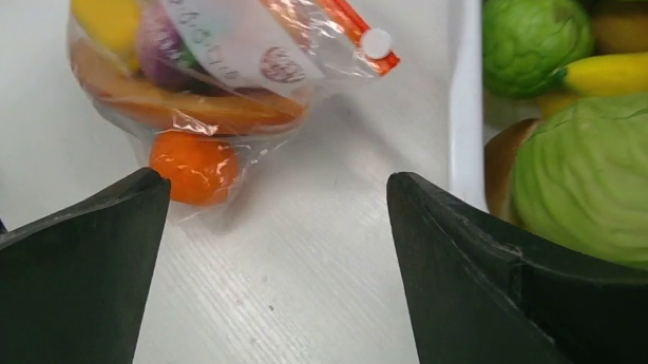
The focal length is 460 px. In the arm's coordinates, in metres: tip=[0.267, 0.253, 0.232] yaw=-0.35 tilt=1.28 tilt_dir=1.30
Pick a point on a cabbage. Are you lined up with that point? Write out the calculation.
Cabbage: at (624, 180)
Where the gripper would land if lowered vertically: (356, 255)
Offset right in the image ≈ 0.132 m
Offset up in the image ≈ 0.011 m
Image right, in the arm's axes = (cos(yaw), sin(yaw)) = (cos(-0.35), sin(-0.35)) = (0.939, -0.343)
Image up, in the arm's axes = (-sin(yaw), cos(yaw)) = (0.343, 0.939)
Move = offset right · image right + offset up · image up = 0.132 · (0.939, -0.343) + 0.011 · (0.343, 0.939) = (0.128, -0.035) m
New position = tip + move = (0.267, 0.253) + (0.128, -0.035) = (0.395, 0.218) m
Distance to move = √(0.128² + (-0.035)²) = 0.133 m
Lined up (within 0.02 m)? 0.133 ≥ 0.02, so no
